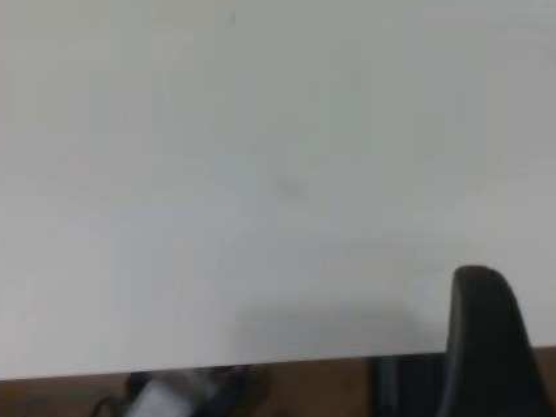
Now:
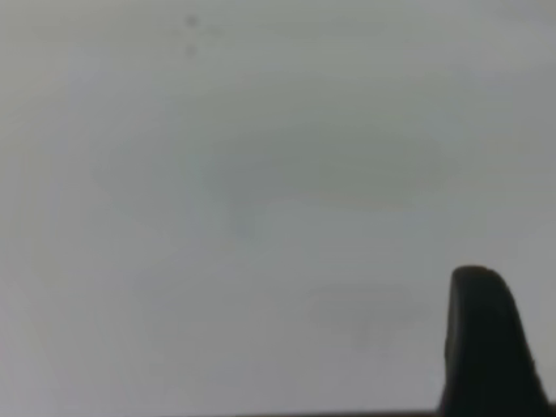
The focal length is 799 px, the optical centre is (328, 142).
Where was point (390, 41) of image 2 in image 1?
out of view
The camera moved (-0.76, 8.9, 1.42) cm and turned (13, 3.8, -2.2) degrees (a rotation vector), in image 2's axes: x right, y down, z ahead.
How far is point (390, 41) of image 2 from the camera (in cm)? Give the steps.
In image 1: out of view, so can't triangulate
Depth by eye: about 48.9 cm
